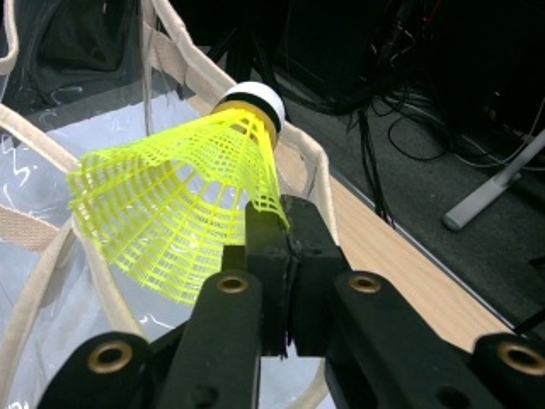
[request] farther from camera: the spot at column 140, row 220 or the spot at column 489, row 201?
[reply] The spot at column 489, row 201
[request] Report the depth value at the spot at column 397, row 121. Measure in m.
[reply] 1.69 meters
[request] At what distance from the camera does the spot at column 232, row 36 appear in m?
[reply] 1.40 meters
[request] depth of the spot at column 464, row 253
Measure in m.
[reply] 1.28 meters
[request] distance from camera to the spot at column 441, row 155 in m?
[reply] 1.60 meters
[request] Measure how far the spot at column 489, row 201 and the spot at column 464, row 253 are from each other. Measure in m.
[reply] 0.28 meters
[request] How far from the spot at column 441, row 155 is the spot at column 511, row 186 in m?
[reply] 0.29 meters
